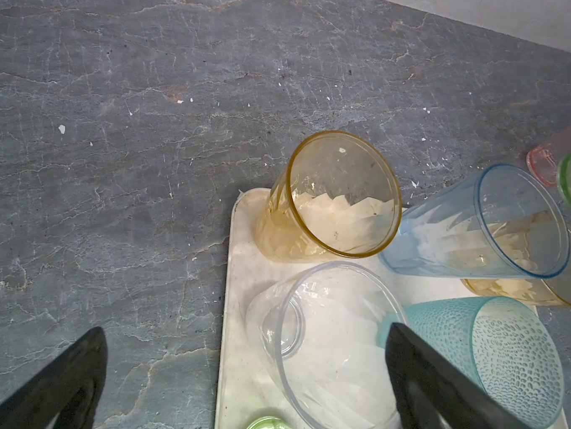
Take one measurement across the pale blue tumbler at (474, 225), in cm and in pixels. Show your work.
Real size ≈ 8.1 cm
Edges: (474, 175), (474, 278)
Apparent size = 278 - 175 = 103 px
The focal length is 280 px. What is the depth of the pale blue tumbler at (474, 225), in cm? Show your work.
Depth = focal length · real size / apparent size = 280 · 8.1 / 103 = 22.0 cm
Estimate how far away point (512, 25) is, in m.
0.56
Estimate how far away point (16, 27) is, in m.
0.33
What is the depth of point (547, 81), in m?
0.54
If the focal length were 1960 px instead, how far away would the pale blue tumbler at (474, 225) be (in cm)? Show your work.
Depth = focal length · real size / apparent size = 1960 · 8.1 / 103 = 154.1 cm
